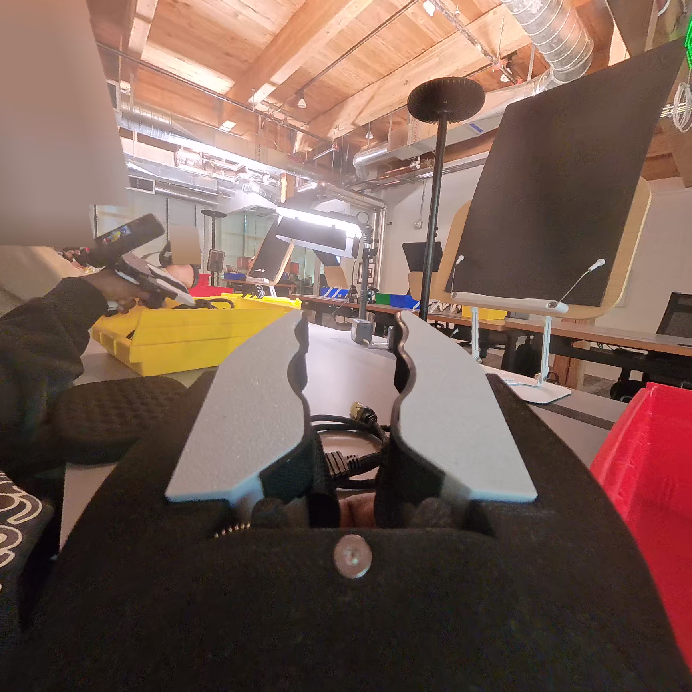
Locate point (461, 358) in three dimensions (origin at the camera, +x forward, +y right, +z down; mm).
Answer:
(99, 36, 4)

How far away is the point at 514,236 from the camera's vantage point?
59.7 centimetres

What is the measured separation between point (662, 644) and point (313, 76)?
205.36 inches

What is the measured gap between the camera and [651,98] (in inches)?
18.86

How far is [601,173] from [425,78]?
3.904m

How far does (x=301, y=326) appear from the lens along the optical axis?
4.71 inches

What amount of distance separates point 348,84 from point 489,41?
6.123 feet

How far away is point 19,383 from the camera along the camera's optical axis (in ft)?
1.132

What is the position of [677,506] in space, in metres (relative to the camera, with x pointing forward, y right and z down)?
(0.266, 0.274, 0.132)

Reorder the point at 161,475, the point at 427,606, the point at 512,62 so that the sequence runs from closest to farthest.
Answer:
the point at 427,606 → the point at 161,475 → the point at 512,62

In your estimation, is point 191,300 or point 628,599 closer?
point 628,599

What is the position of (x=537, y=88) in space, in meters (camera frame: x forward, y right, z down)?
(2.712, 1.684, -2.268)

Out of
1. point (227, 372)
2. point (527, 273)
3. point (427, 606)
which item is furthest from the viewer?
point (527, 273)

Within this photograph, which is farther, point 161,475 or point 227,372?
point 227,372

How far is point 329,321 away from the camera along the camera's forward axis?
433.8 centimetres

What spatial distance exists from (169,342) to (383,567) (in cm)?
51.9

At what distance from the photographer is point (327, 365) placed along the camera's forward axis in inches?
25.41

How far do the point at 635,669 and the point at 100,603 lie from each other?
0.074m

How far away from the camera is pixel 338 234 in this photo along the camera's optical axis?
1012mm

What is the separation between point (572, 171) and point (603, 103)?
12.4 cm

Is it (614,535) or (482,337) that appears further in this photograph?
(482,337)

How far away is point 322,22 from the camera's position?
2.709 meters

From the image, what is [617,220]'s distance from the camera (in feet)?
1.560
